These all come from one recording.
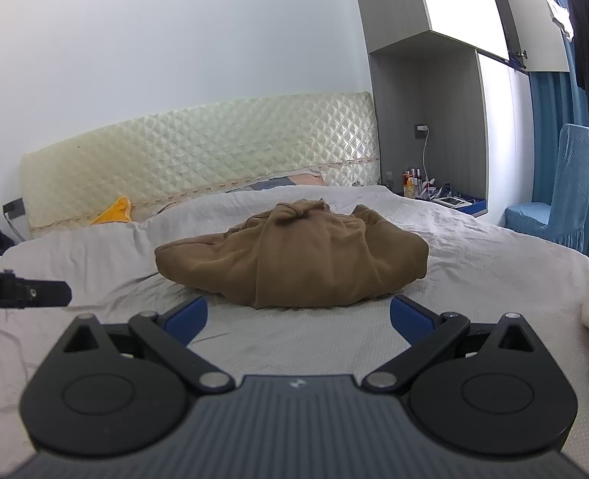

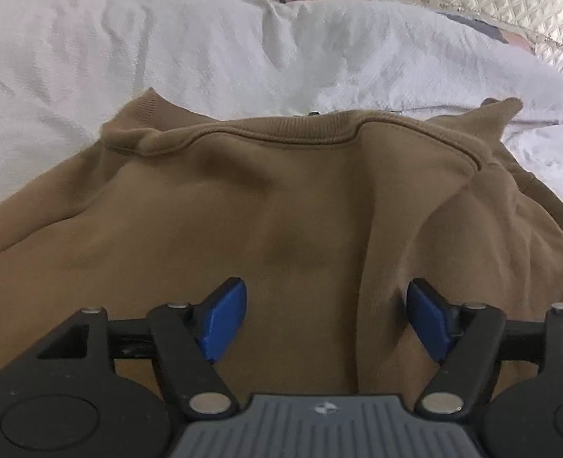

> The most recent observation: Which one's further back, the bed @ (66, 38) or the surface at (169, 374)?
bed @ (66, 38)
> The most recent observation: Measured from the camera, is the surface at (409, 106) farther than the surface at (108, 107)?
Yes
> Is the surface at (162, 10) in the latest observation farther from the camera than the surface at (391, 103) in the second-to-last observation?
No
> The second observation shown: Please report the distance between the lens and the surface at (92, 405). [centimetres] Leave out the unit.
6.0
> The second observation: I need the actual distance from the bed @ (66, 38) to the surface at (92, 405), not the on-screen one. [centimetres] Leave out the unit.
62.6
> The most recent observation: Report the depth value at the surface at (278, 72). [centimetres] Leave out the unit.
57.7
